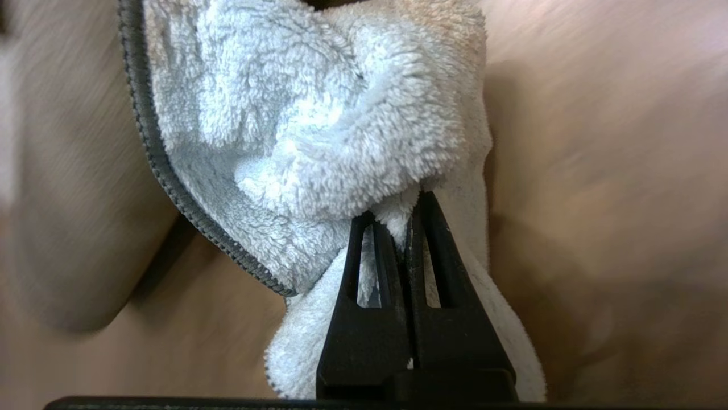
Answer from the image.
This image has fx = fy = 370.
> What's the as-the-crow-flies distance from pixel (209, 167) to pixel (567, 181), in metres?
0.138 m or so.
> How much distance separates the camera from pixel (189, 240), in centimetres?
Roughly 28.7 cm.
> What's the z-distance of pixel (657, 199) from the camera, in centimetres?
Looks like 13.8 cm.
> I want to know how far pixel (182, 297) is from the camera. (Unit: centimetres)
Depth: 30.9 cm.
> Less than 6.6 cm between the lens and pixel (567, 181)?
No.
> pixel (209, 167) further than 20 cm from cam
No.
